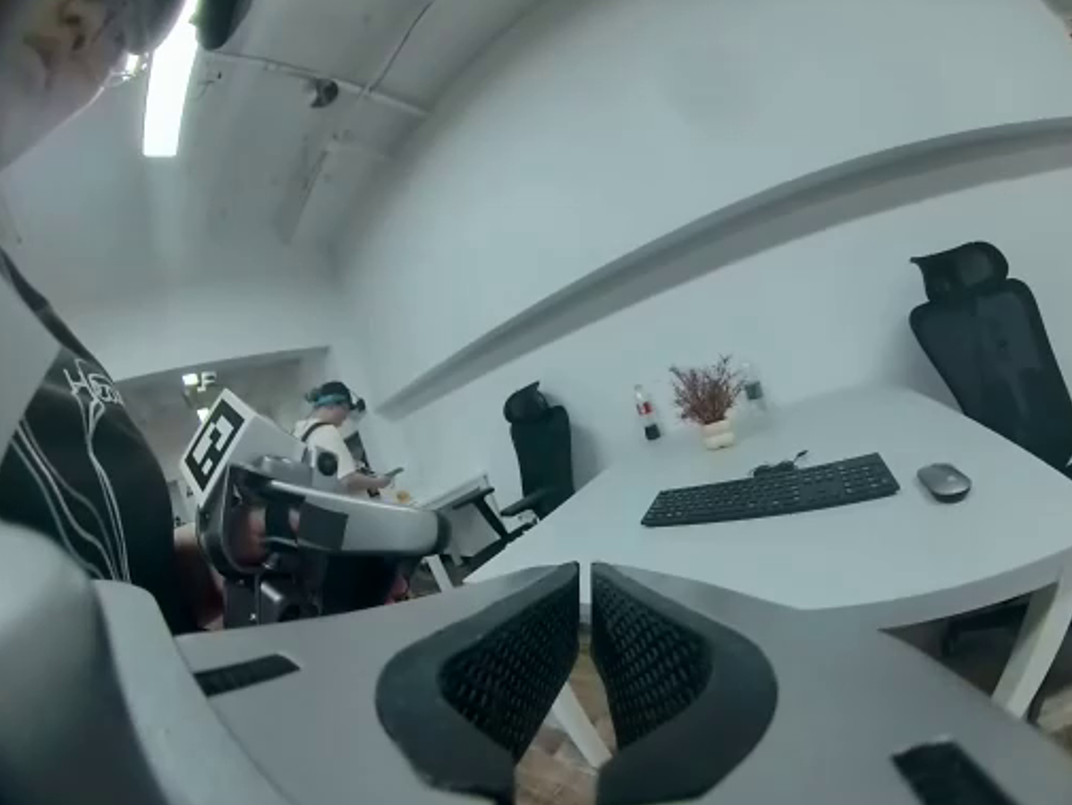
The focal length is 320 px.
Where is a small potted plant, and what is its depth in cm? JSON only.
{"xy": [703, 394], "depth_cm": 89.2}
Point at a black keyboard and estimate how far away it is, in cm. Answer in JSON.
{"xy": [865, 476], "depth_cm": 41.5}
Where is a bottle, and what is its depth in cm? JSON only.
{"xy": [646, 413], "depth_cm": 133.8}
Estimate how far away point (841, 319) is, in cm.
93.8
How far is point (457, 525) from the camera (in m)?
2.471
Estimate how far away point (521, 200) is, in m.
1.311
